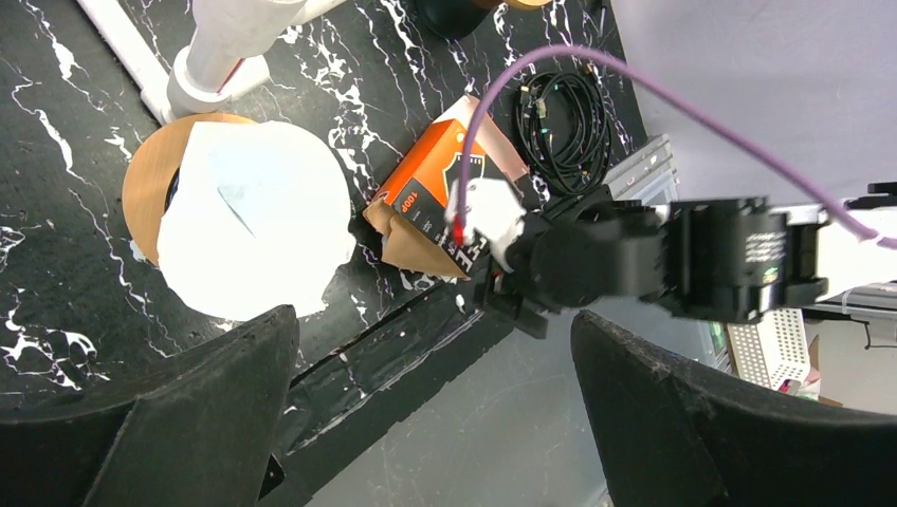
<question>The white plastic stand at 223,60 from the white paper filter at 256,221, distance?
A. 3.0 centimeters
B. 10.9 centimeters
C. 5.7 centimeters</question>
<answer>B</answer>
